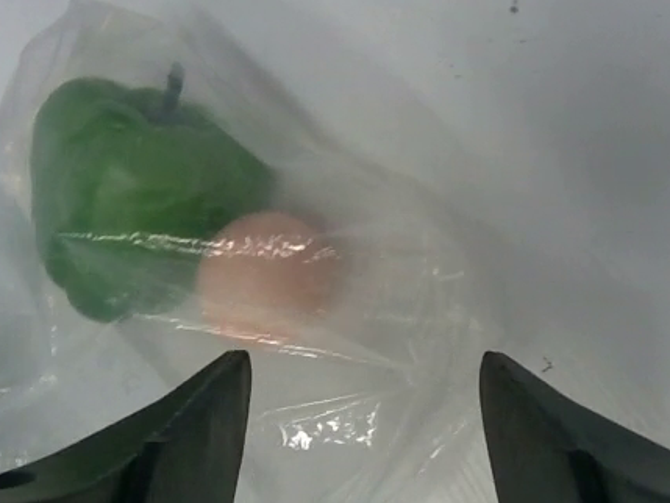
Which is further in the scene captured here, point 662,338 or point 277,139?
point 277,139

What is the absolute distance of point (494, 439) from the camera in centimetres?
13.6

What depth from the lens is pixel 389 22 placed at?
23.1cm

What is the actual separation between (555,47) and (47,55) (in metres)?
0.25

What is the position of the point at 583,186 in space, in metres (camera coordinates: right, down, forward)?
(0.081, -0.021, 0.196)

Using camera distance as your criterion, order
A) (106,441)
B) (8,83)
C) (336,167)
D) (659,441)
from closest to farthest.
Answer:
(106,441) → (659,441) → (336,167) → (8,83)

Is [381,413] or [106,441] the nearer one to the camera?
[106,441]

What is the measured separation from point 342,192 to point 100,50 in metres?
0.15

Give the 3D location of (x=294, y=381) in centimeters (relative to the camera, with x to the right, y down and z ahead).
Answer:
(-1.6, 5.3, 24.7)

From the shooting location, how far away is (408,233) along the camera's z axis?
22.5 cm

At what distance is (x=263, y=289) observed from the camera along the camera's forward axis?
0.760 feet

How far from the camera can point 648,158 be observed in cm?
18.6

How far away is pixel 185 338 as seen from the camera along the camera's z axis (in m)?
0.27

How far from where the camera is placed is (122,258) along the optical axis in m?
0.22

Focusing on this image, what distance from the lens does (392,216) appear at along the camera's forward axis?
228mm

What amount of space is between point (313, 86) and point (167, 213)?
7.8 cm

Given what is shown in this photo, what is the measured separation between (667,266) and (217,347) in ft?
0.58

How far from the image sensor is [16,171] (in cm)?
33.3

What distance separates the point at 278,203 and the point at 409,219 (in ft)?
0.19

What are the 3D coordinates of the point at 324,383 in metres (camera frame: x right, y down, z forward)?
(-0.004, 0.052, 0.241)

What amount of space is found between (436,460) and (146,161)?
145mm

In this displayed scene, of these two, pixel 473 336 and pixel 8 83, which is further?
pixel 8 83

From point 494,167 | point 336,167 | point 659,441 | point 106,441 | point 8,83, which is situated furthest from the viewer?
point 8,83
